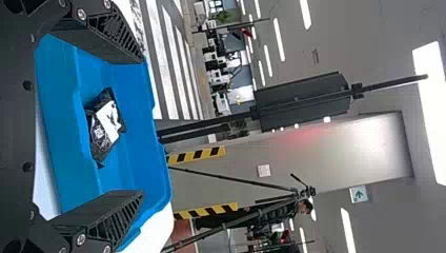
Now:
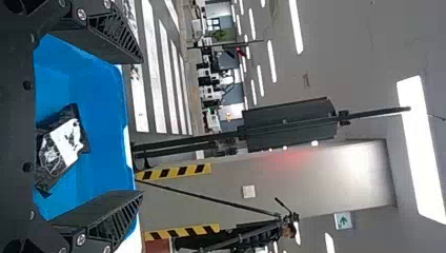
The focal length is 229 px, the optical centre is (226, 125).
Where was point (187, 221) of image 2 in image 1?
[208, 201]
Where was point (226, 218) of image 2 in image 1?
[244, 196]
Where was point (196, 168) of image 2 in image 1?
[211, 150]
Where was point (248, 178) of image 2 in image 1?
[263, 158]
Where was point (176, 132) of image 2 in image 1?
[187, 118]
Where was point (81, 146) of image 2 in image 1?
[119, 125]
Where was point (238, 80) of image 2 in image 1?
[245, 62]
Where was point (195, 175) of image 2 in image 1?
[210, 158]
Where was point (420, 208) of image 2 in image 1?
[439, 179]
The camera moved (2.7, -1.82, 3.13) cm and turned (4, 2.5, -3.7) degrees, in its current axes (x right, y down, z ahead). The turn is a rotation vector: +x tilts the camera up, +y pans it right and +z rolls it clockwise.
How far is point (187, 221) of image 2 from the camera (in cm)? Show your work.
Same point in image 1: (208, 201)
Lens distortion: small
With the camera's turn undone = (208, 201) rotated by (-4, -2.5, 3.7) degrees = (192, 218)
Parallax in x = 192 - 187 = 5 px, too small to triangulate
Depth by eye ≈ 243.1 cm
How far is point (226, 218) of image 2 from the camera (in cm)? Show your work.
Same point in image 1: (244, 196)
Lens distortion: small
With the camera's turn undone = (244, 196) rotated by (-4, -2.5, 3.7) degrees = (229, 214)
Parallax in y = 214 - 218 = -4 px, too small to triangulate
Depth by eye ≈ 242.7 cm
